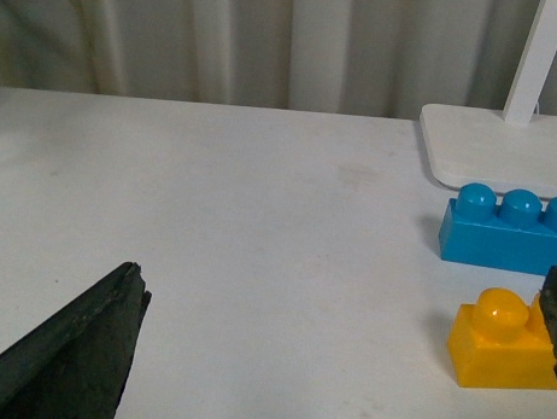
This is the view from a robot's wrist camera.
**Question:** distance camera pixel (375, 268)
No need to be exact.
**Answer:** 37 cm

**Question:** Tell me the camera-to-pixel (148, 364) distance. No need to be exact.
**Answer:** 30 cm

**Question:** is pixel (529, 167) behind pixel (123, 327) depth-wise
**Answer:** yes

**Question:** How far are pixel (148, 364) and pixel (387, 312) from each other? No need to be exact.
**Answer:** 16 cm

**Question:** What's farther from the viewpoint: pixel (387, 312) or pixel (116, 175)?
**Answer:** pixel (116, 175)

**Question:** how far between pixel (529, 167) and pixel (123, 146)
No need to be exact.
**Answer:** 42 cm

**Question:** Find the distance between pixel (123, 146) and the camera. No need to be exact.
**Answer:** 52 cm

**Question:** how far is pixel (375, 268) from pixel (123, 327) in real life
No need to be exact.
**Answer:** 30 cm

